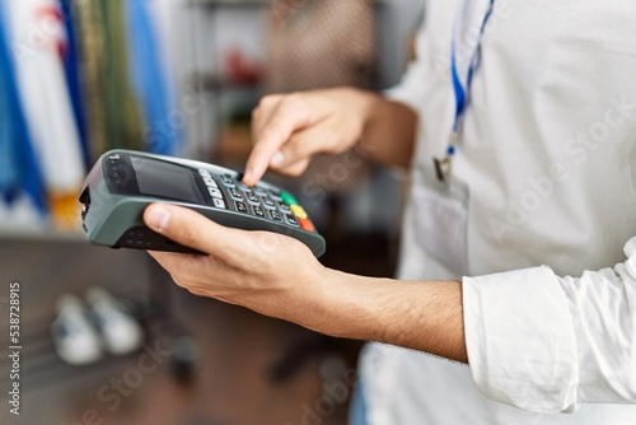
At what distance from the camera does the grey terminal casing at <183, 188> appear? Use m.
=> Around 0.703 m
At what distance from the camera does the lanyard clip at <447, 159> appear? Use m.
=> Around 0.828 m
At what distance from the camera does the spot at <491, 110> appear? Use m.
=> Around 0.773 m
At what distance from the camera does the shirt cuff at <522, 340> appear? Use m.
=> Around 0.650 m
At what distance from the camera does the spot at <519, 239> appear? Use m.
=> Around 0.765 m
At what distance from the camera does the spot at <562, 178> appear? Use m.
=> Around 0.726 m
